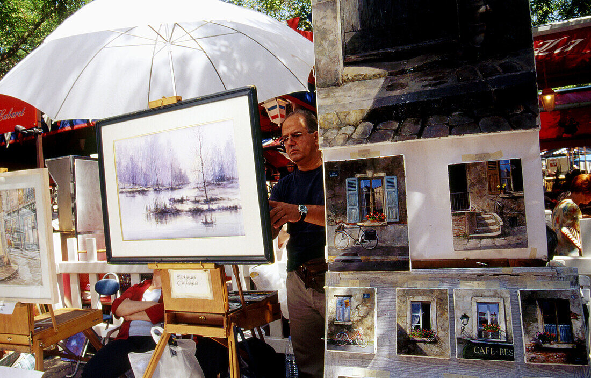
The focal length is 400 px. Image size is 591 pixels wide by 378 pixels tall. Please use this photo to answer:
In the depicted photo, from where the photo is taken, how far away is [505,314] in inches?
42.3

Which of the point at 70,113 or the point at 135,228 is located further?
the point at 70,113

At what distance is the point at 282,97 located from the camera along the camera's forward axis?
12.3 feet

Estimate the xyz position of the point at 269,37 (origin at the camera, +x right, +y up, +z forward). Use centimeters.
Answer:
(-16, 96, 254)

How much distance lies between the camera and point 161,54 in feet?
8.72

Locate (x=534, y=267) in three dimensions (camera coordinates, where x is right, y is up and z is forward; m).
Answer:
(0.64, -0.21, 1.07)

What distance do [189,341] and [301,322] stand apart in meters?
0.54

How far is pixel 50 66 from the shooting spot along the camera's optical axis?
230cm

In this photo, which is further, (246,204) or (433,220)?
(246,204)

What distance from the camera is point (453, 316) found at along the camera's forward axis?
1.11 meters

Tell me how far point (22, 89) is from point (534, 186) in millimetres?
2485

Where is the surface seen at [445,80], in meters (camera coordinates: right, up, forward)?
(0.42, 0.30, 1.12)

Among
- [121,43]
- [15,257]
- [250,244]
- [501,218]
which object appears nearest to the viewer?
[501,218]

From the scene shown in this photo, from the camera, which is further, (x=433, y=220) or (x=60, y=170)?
(x=60, y=170)

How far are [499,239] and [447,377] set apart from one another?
1.34ft

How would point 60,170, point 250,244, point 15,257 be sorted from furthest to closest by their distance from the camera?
1. point 60,170
2. point 15,257
3. point 250,244

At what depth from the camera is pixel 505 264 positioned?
1.10 metres

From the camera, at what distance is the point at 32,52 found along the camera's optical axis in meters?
2.20

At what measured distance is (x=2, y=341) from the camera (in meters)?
2.14

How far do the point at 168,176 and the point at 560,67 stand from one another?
363cm

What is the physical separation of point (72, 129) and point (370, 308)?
5360 millimetres

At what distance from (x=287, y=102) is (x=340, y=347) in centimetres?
325

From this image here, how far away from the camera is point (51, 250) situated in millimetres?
2072
